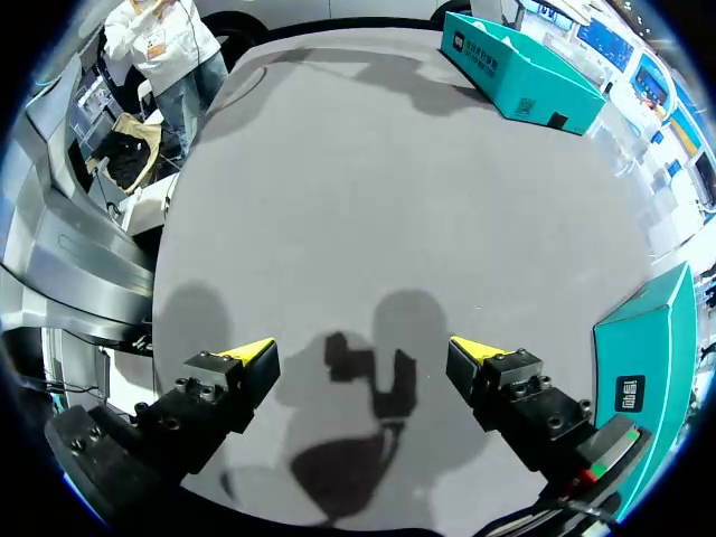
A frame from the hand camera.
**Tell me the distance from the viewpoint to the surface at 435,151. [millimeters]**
I'd estimate 305 millimeters.

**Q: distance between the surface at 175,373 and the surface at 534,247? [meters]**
That's roughly 0.490 meters.

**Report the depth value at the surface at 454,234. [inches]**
That's 10.2 inches.

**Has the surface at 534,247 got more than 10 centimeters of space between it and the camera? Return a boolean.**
true

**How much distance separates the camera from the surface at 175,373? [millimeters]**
It's 203 millimeters away.

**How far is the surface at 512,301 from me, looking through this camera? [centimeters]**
Somewhere near 22.9 centimeters.

